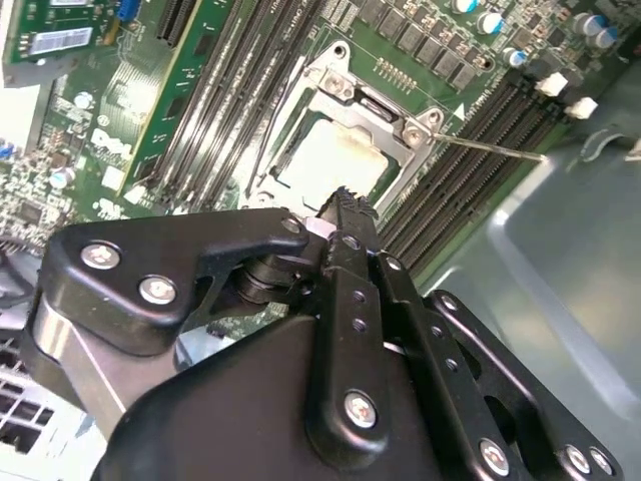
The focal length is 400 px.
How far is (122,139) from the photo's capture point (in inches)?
7.87

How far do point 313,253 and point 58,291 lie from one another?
0.067 meters

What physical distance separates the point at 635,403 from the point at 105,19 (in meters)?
0.232

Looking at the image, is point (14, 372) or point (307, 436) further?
point (14, 372)

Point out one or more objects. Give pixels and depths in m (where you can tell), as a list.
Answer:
- cover (405, 153): 0.198 m
- cpu (331, 160): 0.199 m
- thin wire locking lever (496, 149)

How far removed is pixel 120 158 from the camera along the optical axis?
0.205 metres

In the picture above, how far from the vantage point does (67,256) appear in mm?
66

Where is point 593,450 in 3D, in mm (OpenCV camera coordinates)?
(59, 45, 84)

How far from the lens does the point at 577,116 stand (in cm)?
18.0

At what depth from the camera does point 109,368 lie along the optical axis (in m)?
0.064

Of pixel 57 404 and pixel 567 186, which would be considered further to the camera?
pixel 57 404

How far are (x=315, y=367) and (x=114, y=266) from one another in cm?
4.0

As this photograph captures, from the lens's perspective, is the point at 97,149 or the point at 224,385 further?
the point at 97,149

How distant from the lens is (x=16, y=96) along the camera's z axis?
0.179 meters

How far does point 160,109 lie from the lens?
6.47 inches

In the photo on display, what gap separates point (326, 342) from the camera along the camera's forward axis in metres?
0.075

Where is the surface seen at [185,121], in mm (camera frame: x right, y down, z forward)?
(-64, -57, 192)

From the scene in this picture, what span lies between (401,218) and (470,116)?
64 mm
